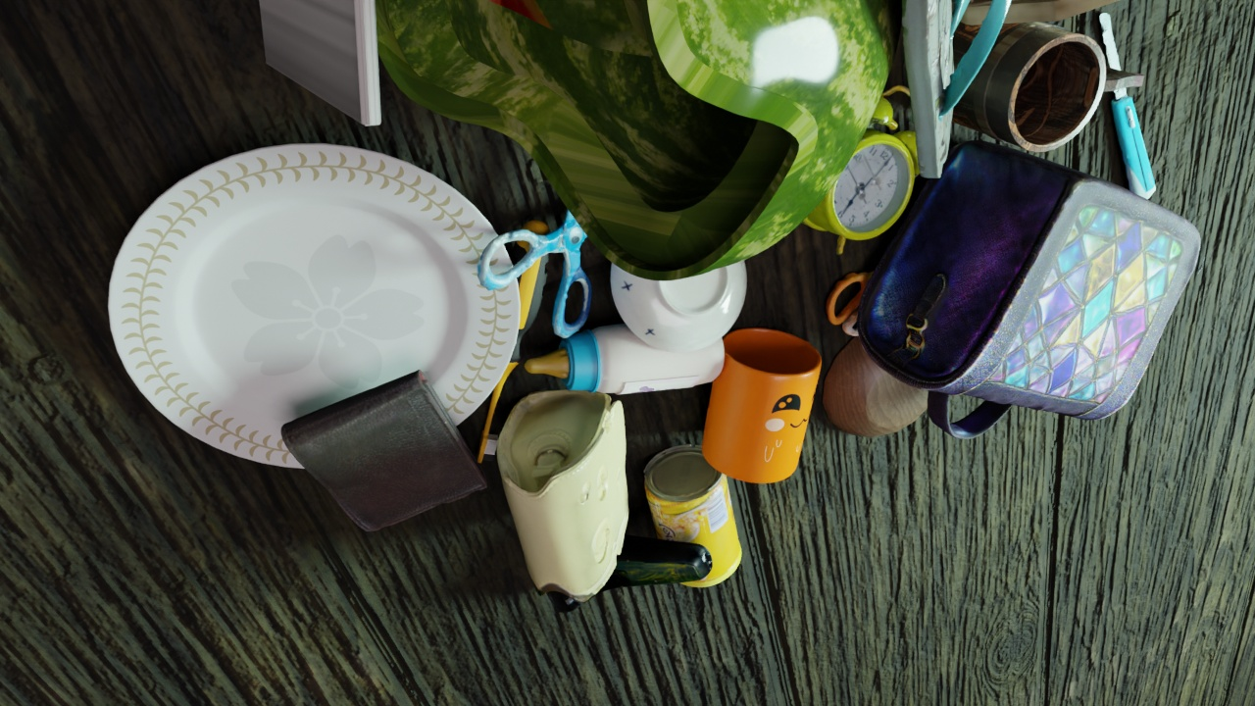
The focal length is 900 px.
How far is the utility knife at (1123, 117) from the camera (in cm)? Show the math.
Edge pixels: (1109, 15), (1130, 191)
Physical span across the view ≈ 14.3 cm
Apparent span = √((1130 − 1109)² + (191 − 15)²) = 177 px
Distance from the camera = focal length × physical span / apparent span = 900 × 14.3 / 177 = 72.7 cm
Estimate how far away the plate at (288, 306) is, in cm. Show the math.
Edge pixels: (107, 306), (519, 306)
Physical span across the view ≈ 26.0 cm
Apparent span = 519 − 107 = 412 px
Distance from the camera = focal length × physical span / apparent span = 900 × 26.0 / 412 = 56.8 cm
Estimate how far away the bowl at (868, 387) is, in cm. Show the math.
Edge pixels: (834, 359), (914, 421)
Physical span across the view ≈ 8.7 cm
Apparent span = √((914 − 834)² + (421 − 359)²) = 101 px
Distance from the camera = focal length × physical span / apparent span = 900 × 8.7 / 101 = 77.5 cm
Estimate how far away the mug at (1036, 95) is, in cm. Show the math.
Edge pixels: (954, 121), (1143, 79)
Physical span across the view ≈ 13.2 cm
Apparent span = √((1143 − 954)² + (121 − 79)²) = 194 px
Distance from the camera = focal length × physical span / apparent span = 900 × 13.2 / 194 = 61.2 cm
